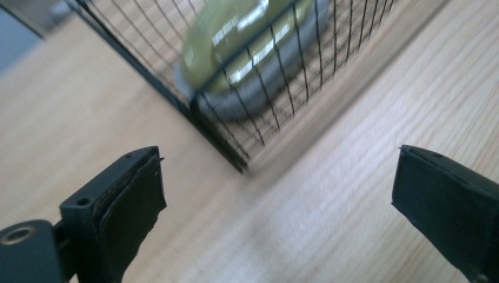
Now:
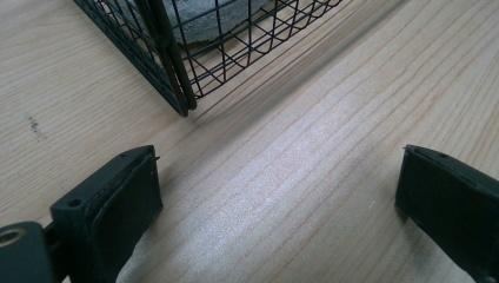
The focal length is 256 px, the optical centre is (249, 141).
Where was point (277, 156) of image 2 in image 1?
[306, 193]
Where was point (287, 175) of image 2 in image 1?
[314, 207]
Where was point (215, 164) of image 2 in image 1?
[265, 203]
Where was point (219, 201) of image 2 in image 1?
[270, 228]
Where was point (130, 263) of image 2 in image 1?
[221, 271]
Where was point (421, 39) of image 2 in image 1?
[423, 75]
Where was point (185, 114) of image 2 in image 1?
[241, 173]
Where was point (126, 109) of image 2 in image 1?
[204, 169]
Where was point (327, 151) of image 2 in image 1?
[343, 186]
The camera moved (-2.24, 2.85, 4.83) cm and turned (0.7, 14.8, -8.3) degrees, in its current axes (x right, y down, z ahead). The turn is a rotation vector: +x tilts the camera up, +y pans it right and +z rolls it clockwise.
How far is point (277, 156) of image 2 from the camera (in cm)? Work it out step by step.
Same point in image 1: (306, 193)
Lens distortion: small
Corrected for the turn = (306, 193) rotated by (-0.7, -14.8, 8.3) degrees = (231, 198)
Shift in x = 231 - 277 = -46 px
Pixels from centre = 231 - 249 = -18 px
Depth = (focal length * move right - pixels from centre * move ahead) / shift = (256 * (-2.24) - (-18) * 4.83) / (-46) = (-573.44 - (-86.94)) / (-46) = -486.5 / (-46) = 10.6 cm
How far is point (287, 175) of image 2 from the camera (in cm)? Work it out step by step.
Same point in image 1: (314, 207)
Lens distortion: small
Corrected for the turn = (314, 207) rotated by (-0.7, -14.8, 8.3) degrees = (237, 212)
Shift in x = 237 - 287 = -50 px
Pixels from centre = 237 - 249 = -12 px
Depth = (focal length * move right - pixels from centre * move ahead) / shift = (256 * (-2.24) - (-12) * 4.83) / (-50) = (-573.44 - (-57.96)) / (-50) = -515.48 / (-50) = 10.3 cm
